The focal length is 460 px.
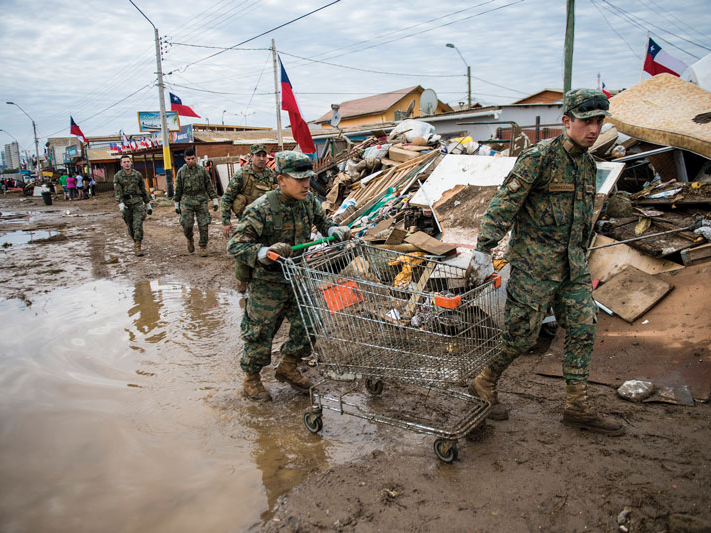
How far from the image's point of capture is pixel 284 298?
3734 mm

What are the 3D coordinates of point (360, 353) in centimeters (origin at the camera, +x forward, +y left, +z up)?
(323, -4, -61)

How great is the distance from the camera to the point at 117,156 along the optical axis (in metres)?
36.5

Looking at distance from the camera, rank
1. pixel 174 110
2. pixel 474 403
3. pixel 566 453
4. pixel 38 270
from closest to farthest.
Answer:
1. pixel 566 453
2. pixel 474 403
3. pixel 38 270
4. pixel 174 110

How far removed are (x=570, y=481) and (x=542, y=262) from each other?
1.28 meters

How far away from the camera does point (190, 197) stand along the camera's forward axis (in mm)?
8950

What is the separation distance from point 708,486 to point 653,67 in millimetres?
10887

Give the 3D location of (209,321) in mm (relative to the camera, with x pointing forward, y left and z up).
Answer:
(5912, 1851, -698)

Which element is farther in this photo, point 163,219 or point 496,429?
point 163,219

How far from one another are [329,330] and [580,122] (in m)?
2.11

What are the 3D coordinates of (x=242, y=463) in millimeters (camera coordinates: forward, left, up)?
(3059, 742, -1297)

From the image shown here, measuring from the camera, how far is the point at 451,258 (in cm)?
519

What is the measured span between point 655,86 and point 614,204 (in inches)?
113

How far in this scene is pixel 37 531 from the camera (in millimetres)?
2551

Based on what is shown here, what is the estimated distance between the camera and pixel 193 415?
3706 millimetres

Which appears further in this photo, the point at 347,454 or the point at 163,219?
the point at 163,219

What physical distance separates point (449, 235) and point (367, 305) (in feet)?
9.78

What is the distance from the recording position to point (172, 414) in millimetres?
3730

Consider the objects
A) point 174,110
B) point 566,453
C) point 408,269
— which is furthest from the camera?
point 174,110

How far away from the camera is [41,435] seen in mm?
3448

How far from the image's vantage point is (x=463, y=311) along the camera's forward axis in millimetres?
2806

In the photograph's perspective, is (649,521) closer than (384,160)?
Yes

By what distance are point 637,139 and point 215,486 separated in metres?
6.94
